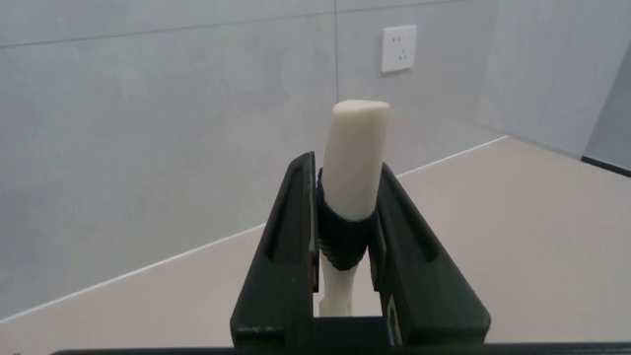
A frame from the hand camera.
- the point at (192, 248) distance to camera: 58.2 centimetres
- the point at (344, 92) depth from viewpoint: 58.7 centimetres
- the point at (296, 148) z distance from camera: 59.2 centimetres
- direct distance the point at (192, 248)–the point at (296, 148): 26.1 centimetres
